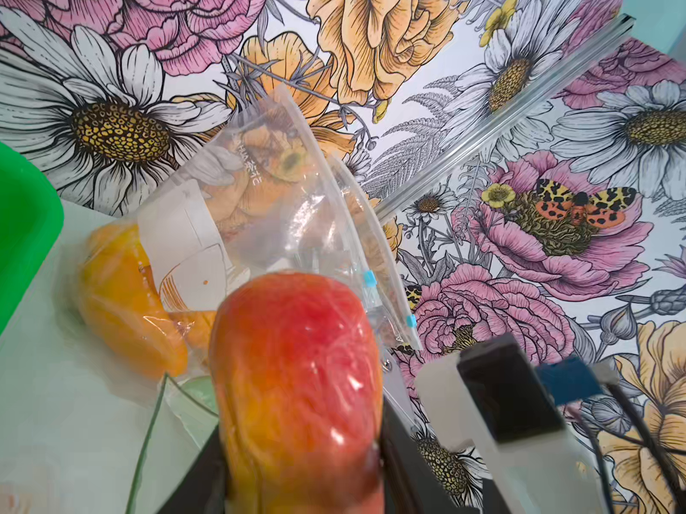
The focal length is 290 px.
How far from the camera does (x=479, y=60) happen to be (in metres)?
0.570

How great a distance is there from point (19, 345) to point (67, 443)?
0.311 ft

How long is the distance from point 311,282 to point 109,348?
348mm

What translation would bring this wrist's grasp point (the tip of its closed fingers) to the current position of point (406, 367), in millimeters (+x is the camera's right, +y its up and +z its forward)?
(156, -199, 622)

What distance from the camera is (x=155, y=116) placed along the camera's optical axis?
0.337 metres

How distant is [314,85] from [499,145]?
0.531 m

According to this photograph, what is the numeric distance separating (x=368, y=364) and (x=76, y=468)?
317 millimetres

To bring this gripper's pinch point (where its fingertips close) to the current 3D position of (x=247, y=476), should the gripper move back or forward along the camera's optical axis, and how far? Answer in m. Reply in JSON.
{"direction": "back", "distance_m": 0.032}

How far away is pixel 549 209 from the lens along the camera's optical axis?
26.52 inches

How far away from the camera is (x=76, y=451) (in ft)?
0.773

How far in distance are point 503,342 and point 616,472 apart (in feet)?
2.104

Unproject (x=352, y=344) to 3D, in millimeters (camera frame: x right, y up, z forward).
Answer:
(2, -21, 77)

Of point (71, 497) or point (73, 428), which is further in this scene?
point (73, 428)

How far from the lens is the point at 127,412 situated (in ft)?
0.944

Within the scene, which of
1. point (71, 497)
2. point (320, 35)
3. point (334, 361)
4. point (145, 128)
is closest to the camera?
point (334, 361)

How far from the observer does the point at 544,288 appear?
64.7 cm

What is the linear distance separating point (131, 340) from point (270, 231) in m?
0.176

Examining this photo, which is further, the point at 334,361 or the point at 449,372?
the point at 449,372

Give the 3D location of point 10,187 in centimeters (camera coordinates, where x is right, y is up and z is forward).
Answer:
(-29.5, 5.8, 22.4)

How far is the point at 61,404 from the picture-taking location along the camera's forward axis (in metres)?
0.244

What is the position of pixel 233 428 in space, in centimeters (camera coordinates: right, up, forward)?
(-2.6, -3.8, 6.6)

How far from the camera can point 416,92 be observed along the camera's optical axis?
546 mm

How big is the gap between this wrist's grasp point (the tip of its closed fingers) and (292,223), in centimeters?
21.7

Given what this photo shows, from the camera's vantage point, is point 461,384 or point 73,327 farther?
point 73,327

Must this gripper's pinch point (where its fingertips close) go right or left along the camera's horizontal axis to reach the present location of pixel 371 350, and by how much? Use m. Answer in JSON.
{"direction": "right", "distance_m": 0.018}

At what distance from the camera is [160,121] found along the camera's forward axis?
0.344 meters

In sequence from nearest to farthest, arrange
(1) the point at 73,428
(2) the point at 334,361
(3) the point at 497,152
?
(2) the point at 334,361 → (1) the point at 73,428 → (3) the point at 497,152
